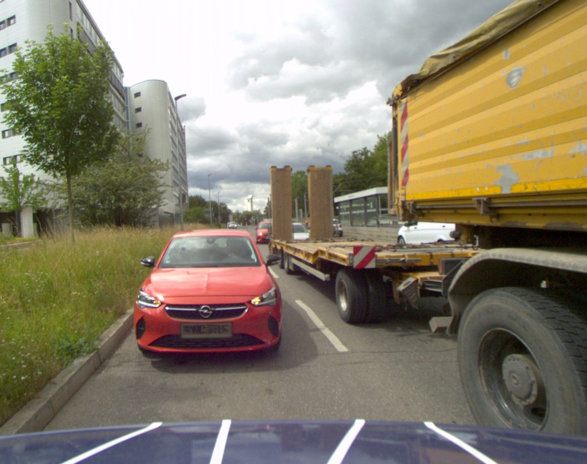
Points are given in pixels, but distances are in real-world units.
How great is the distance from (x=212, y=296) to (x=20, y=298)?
3.28m

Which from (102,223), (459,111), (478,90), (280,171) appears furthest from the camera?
(102,223)

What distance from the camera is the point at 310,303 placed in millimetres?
8005

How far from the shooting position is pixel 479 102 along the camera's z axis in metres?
2.56

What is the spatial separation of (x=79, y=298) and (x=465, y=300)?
504cm

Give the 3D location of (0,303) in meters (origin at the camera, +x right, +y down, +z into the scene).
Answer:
(-4.29, 1.06, 5.15)

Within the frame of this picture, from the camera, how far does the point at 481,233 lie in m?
2.63

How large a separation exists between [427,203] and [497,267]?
0.66 meters

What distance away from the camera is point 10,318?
192 inches

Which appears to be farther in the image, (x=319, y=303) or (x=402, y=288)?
(x=319, y=303)

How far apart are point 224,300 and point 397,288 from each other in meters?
2.55

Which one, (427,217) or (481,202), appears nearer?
(481,202)

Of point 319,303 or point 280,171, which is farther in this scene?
point 280,171

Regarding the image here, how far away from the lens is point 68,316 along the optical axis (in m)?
5.10

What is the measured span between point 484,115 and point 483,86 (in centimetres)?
17

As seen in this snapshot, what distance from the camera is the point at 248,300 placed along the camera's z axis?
13.9 feet

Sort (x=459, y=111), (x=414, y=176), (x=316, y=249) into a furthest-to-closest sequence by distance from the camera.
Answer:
1. (x=316, y=249)
2. (x=414, y=176)
3. (x=459, y=111)

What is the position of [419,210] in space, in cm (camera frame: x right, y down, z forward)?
(97, -17, 336)

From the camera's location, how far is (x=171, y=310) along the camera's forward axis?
3.97m

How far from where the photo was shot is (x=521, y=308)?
10.4 ft

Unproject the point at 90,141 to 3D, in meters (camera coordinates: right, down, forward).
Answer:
(-5.59, -2.49, 10.00)

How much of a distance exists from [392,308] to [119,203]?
15978 millimetres

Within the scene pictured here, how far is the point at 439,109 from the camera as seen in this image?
302 cm
